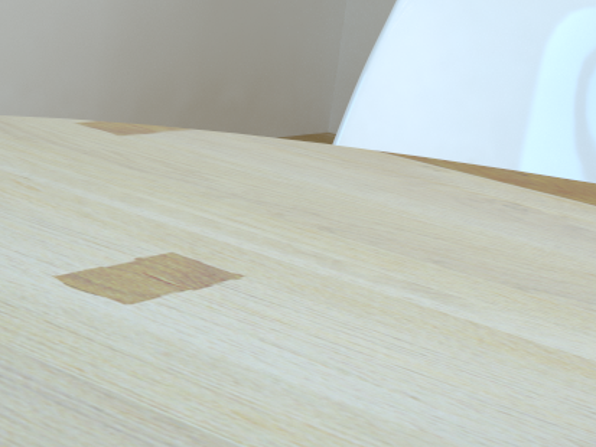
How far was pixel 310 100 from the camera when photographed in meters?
5.50

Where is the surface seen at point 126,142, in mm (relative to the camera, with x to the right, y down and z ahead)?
(-133, -64, 994)

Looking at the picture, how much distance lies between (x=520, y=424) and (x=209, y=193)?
38 cm

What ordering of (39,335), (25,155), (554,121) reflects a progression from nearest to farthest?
(39,335) → (25,155) → (554,121)

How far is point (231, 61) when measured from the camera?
498 centimetres

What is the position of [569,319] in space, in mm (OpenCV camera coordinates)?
(144, 50, 679)

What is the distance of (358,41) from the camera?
217 inches

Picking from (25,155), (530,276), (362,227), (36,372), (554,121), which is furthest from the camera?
(554,121)

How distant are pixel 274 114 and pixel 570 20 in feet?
12.5

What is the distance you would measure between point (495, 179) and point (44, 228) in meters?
0.45

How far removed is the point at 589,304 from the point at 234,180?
0.29 metres

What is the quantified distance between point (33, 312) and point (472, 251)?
1.03ft

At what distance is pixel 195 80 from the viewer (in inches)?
190

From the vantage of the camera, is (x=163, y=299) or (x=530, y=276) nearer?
(x=163, y=299)

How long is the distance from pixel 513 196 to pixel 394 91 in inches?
22.2

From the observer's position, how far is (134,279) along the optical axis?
0.65m

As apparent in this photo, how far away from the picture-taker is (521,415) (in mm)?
532

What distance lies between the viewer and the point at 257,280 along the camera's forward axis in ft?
2.21

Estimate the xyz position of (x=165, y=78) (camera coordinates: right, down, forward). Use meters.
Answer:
(-0.49, -0.53, 4.69)

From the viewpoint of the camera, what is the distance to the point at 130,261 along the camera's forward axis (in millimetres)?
677

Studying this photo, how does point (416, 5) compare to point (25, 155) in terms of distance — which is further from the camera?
point (416, 5)

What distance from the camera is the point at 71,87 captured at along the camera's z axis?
431 cm
